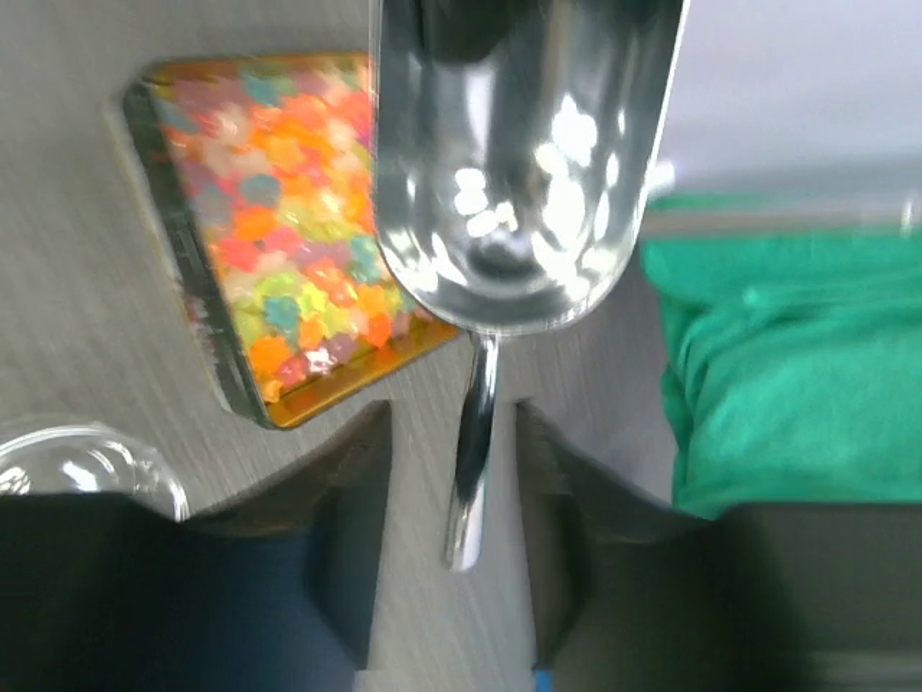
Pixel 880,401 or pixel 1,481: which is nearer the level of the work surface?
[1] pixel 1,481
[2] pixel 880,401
[1] pixel 1,481
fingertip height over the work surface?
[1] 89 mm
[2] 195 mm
[2] 195 mm
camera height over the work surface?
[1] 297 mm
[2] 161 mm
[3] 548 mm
[1] 297 mm
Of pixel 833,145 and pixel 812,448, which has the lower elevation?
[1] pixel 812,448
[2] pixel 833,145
[2] pixel 833,145
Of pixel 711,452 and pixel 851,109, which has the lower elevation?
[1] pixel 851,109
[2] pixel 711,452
[2] pixel 711,452
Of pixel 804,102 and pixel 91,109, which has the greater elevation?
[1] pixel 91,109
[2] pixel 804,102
[2] pixel 804,102
